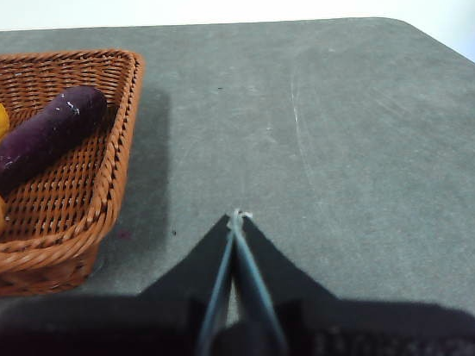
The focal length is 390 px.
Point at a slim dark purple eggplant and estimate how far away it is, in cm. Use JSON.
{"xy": [71, 116], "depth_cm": 33.5}
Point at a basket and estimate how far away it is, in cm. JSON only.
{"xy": [62, 211], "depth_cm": 28.8}
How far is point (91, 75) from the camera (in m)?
0.417
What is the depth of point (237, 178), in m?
0.345
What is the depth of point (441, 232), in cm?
29.2
